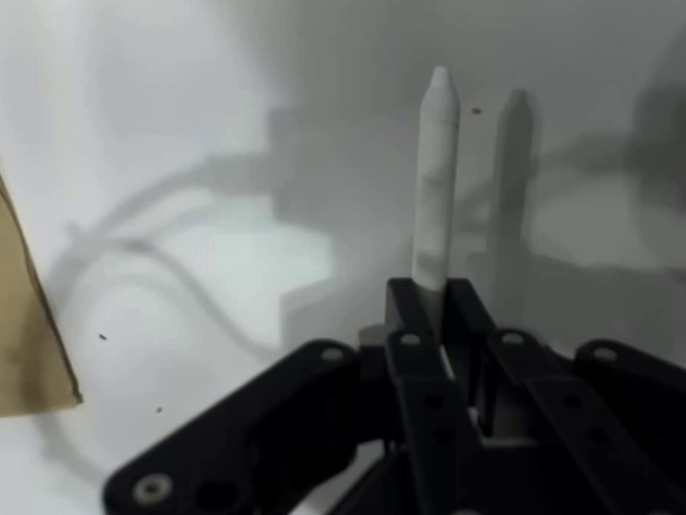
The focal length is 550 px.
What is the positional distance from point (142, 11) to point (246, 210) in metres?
0.078

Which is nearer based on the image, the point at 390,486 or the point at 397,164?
the point at 390,486

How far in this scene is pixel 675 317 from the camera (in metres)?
0.234

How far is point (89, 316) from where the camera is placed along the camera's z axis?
0.749 ft

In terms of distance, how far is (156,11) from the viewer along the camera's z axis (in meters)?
0.189

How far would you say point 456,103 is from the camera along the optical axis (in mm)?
156

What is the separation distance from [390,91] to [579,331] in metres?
0.128

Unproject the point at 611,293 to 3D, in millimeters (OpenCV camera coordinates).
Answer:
(109, 15, 230)

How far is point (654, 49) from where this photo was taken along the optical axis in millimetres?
197

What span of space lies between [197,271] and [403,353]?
124mm

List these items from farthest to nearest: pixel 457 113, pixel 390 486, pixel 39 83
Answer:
pixel 39 83, pixel 457 113, pixel 390 486

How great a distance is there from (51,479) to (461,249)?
21.4 cm

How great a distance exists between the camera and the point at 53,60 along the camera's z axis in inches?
7.63

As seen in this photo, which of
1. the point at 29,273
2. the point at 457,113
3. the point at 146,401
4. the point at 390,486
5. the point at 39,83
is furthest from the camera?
the point at 146,401

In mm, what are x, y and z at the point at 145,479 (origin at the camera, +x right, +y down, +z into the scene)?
(-31, 34, 85)

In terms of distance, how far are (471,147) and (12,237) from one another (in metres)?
0.181

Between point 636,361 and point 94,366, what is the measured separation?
8.16 inches

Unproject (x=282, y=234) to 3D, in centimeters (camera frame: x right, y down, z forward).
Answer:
(-2.4, -0.9, 21.8)

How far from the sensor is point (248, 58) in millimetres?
195

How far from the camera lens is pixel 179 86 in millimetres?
198

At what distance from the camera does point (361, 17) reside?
0.191 m

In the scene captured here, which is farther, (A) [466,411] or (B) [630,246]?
(B) [630,246]

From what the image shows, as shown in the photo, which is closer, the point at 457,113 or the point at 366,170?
the point at 457,113
